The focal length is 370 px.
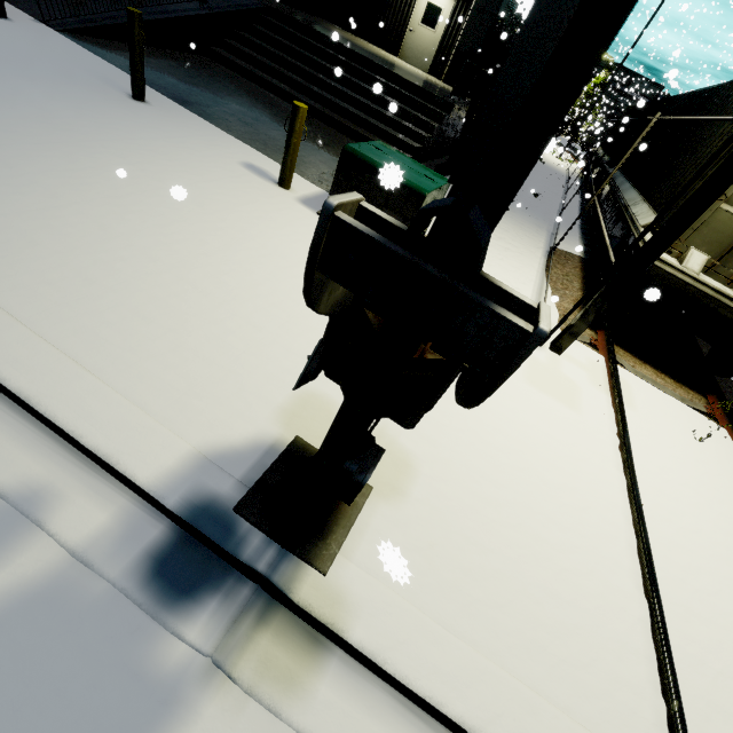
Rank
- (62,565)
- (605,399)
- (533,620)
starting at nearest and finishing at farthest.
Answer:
(62,565) → (533,620) → (605,399)

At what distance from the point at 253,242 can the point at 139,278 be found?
4.90 feet

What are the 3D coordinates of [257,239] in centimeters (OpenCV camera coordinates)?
(-135, -156, 452)

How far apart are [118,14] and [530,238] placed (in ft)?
36.4

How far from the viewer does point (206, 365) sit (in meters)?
2.96

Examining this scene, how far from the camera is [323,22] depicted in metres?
14.6

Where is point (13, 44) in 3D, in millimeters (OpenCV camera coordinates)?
(-5750, -5247, 5965)

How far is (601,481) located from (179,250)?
4956 mm

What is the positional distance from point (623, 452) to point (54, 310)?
5623 mm

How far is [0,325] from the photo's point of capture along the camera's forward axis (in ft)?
8.27

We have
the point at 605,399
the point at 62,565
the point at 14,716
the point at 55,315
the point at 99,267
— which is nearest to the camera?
the point at 14,716

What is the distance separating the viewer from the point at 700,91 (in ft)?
31.7

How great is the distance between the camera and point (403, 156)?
5.74m

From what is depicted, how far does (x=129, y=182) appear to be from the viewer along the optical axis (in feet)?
14.4

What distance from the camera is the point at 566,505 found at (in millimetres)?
3326

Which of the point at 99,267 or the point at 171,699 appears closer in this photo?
the point at 171,699

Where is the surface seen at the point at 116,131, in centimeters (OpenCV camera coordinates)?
(-354, -333, 518)

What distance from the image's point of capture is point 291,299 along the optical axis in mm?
3961

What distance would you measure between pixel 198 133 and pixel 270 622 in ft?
23.4

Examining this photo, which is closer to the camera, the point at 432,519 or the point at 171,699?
the point at 171,699

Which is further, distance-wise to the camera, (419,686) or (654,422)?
(654,422)

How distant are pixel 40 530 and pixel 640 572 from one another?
4.37 m

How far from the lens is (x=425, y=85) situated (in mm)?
11445
